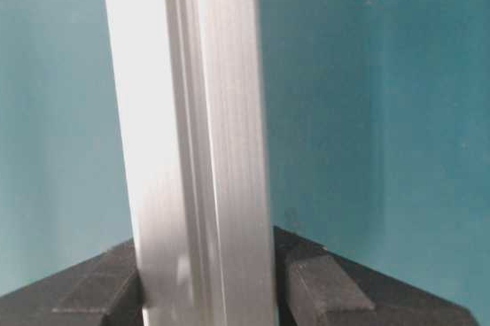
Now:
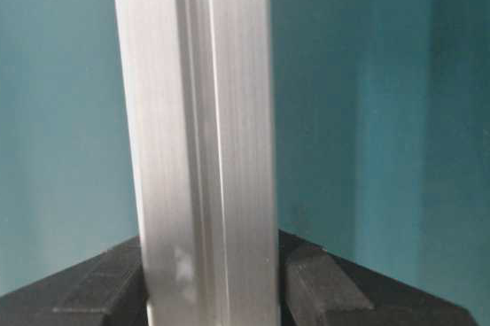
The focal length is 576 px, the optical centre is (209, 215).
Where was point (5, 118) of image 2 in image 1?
[31, 125]
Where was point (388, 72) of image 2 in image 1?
[367, 87]
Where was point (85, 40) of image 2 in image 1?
[101, 58]
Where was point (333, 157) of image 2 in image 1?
[319, 163]
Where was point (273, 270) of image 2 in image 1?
moved
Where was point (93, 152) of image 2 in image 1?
[106, 156]
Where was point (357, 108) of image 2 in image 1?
[340, 119]
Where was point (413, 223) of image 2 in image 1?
[393, 224]
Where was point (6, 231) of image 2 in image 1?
[29, 226]
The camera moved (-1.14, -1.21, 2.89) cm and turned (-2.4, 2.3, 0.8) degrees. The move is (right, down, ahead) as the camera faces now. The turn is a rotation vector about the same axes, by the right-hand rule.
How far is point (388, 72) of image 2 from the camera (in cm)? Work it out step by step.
Match in image 1: (367, 87)
Lens distortion: small
Without the rotation = (367, 87) rotated by (2.4, -2.3, -0.8) degrees = (342, 61)
Parallax in x = 342 - 388 = -46 px
Pixels from centre = 342 - 209 = 133 px
Depth = (focal length * move right - pixels from centre * move ahead) / parallax = (576 * (-1.14) - 133 * 2.89) / (-46) = (-656.64 - 384.37) / (-46) = -1041.01 / (-46) = 22.6 cm
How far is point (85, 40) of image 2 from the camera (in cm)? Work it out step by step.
Match in image 1: (101, 58)
Lens distortion: small
Without the rotation = (101, 58) rotated by (2.4, -2.3, -0.8) degrees = (73, 32)
Parallax in x = 73 - 85 = -12 px
Pixels from centre = 73 - 209 = -136 px
Depth = (focal length * move right - pixels from centre * move ahead) / parallax = (576 * (-1.14) - (-136) * 2.89) / (-12) = (-656.64 - (-393.04)) / (-12) = -263.6 / (-12) = 22.0 cm
